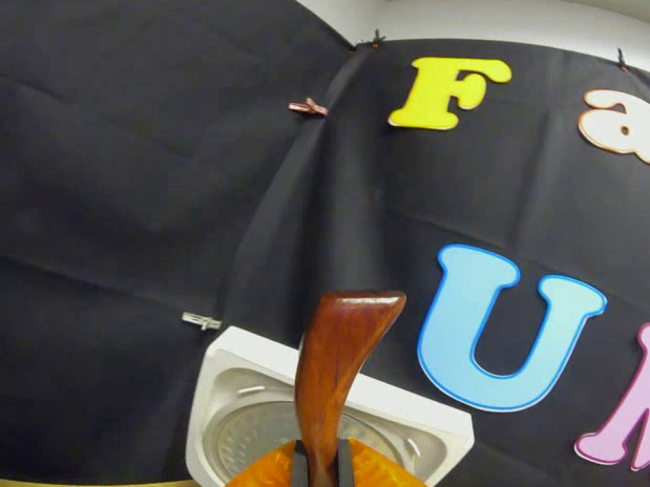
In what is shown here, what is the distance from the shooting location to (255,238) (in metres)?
0.75

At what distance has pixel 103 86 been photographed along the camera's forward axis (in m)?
0.71

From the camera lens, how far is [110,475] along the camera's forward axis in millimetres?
715

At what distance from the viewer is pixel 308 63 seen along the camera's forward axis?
0.91 metres

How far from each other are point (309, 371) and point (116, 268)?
0.97 metres

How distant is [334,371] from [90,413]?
1.12m

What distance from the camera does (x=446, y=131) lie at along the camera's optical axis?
676 millimetres

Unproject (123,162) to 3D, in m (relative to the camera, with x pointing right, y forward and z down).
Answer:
(-0.559, 0.801, -0.280)

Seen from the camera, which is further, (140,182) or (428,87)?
(140,182)

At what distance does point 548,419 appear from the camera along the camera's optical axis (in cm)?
41.7

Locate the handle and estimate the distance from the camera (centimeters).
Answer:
(335, 375), 10.0 centimeters

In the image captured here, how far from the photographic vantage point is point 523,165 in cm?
60.0

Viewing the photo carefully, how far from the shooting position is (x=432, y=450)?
20.7 centimetres

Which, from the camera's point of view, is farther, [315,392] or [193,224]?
[193,224]

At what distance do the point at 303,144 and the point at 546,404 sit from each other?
0.81 m

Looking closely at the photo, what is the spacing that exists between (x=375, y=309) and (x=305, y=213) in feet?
2.17

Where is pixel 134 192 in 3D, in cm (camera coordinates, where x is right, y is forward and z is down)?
(-52.8, 83.0, -17.9)

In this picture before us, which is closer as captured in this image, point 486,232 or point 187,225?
point 486,232
